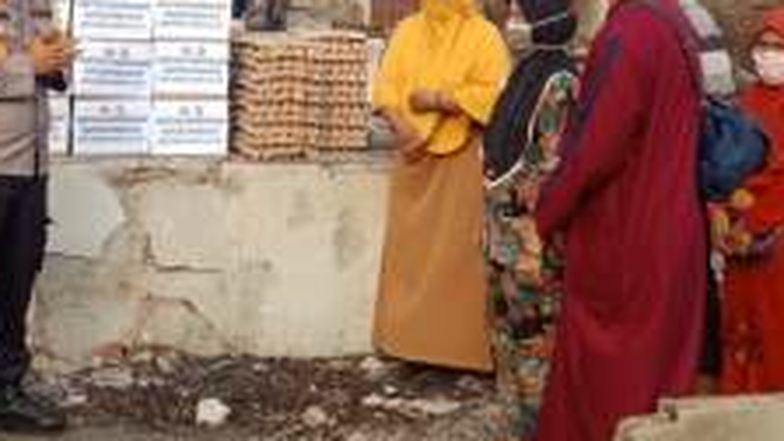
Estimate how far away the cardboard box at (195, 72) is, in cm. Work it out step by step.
Edge pixels: (150, 68), (228, 68)
Real size ≈ 36.7 cm
Size in the image = 228 − 150 = 78 px
Focal length ≈ 1280 px
Distance = focal length × real size ÷ size in the image = 1280 × 36.7 ÷ 78 = 602.3 cm
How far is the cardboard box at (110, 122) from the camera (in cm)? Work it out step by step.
Edge pixels: (70, 126), (150, 126)
Real size ≈ 37.3 cm
Size in the image = 150 − 70 = 80 px
Distance = focal length × real size ÷ size in the image = 1280 × 37.3 ÷ 80 = 596.8 cm
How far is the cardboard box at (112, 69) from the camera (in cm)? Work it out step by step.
Edge pixels: (72, 69), (151, 69)
Real size ≈ 36.7 cm
Size in the image = 151 − 72 = 79 px
Distance = focal length × real size ÷ size in the image = 1280 × 36.7 ÷ 79 = 594.6 cm
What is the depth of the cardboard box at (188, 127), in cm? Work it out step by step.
Edge pixels: (150, 127), (229, 127)
Real size ≈ 37.7 cm
Size in the image = 229 − 150 = 79 px
Distance = focal length × real size ÷ size in the image = 1280 × 37.7 ÷ 79 = 610.8 cm
